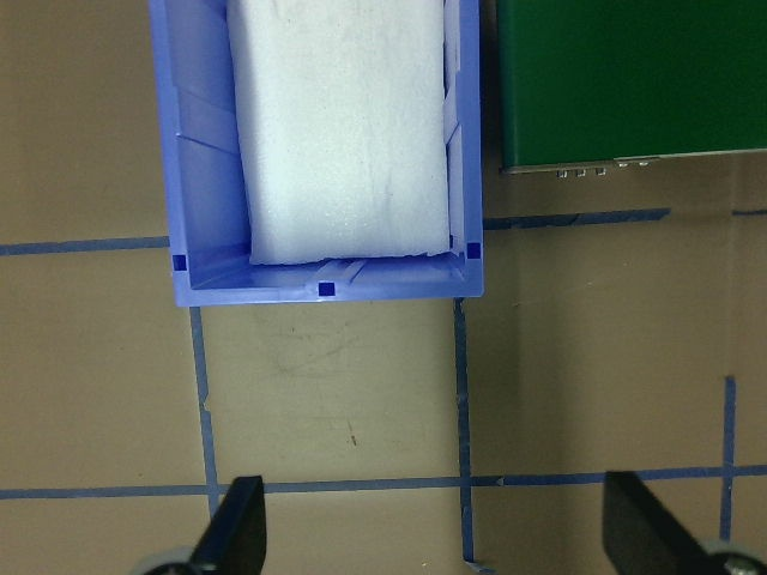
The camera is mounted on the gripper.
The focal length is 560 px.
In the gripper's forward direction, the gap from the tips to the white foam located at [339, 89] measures 304 mm.
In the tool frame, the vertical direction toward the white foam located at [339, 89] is up.
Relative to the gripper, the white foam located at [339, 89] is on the left.
